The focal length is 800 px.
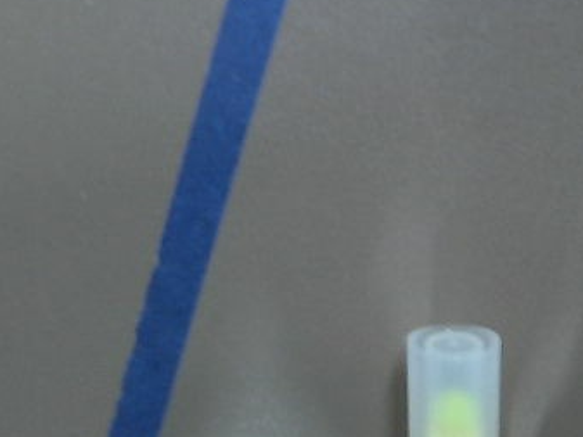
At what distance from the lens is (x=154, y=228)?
16.0 cm

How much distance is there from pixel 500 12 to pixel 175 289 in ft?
0.268

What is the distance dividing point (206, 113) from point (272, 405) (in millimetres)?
60

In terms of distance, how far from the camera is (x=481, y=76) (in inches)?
5.68

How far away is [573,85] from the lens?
0.142m

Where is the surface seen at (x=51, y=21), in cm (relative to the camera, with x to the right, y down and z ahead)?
(-4.4, -3.6, 15.4)

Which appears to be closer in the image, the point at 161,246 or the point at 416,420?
the point at 416,420

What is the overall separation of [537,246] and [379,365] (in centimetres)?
3.9

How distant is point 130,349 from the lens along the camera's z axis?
6.52 inches

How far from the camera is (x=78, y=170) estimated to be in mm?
160

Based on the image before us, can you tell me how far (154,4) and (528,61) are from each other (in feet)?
0.227

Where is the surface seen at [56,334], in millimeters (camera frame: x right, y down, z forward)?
(-47, 24, 167)

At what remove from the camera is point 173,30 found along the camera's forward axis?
15.1 centimetres

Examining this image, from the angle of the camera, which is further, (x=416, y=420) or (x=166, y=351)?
(x=166, y=351)

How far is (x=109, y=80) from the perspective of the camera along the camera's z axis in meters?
0.155

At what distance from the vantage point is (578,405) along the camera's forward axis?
154 mm

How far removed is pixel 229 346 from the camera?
0.162 meters

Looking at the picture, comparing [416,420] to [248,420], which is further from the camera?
[248,420]

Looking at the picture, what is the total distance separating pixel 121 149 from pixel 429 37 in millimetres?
62

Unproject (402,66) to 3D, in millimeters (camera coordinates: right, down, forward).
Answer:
(20, -28, 146)

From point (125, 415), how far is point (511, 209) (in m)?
0.089
